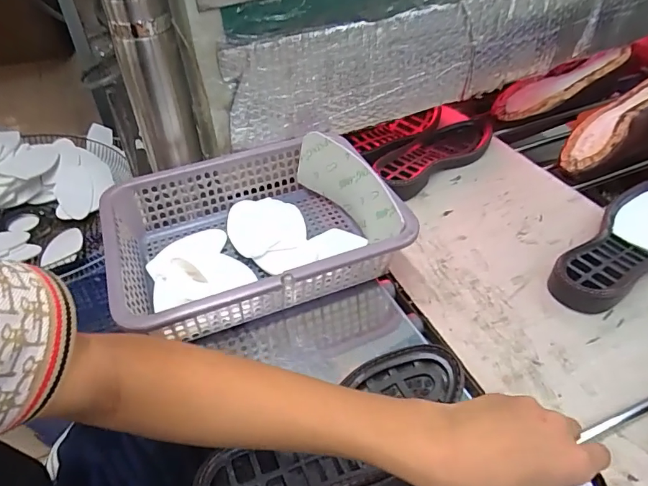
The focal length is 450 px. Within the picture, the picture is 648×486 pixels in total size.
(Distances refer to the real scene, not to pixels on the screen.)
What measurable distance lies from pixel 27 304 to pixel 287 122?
1.404ft

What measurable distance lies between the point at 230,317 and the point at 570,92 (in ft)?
2.251

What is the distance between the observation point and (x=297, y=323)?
0.513m

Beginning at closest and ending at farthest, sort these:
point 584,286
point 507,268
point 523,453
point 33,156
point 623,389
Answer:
point 523,453 → point 623,389 → point 584,286 → point 507,268 → point 33,156

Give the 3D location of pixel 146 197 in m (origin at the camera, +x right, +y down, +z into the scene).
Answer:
(-0.228, -0.058, 0.561)

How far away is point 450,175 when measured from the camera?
717 mm

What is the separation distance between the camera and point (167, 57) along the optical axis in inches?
20.96

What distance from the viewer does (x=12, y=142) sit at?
2.822 feet

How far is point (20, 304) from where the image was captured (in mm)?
231

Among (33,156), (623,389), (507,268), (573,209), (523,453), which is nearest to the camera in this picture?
(523,453)

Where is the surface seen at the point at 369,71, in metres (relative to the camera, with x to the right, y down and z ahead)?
(0.060, -0.228, 0.598)

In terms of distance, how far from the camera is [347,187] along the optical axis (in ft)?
1.910

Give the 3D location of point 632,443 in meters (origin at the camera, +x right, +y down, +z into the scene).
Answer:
(0.284, 0.185, 0.431)

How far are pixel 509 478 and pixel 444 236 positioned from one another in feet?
1.235

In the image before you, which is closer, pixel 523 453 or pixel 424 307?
pixel 523 453

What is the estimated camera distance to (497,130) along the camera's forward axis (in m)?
0.807

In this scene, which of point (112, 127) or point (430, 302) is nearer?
point (430, 302)

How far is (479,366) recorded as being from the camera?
1.596 feet

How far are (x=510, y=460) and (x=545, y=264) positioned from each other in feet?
1.167

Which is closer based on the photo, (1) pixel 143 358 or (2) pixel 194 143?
(1) pixel 143 358

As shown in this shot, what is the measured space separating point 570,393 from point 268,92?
0.478 metres

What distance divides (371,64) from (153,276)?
386mm

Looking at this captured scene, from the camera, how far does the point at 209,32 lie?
492 mm
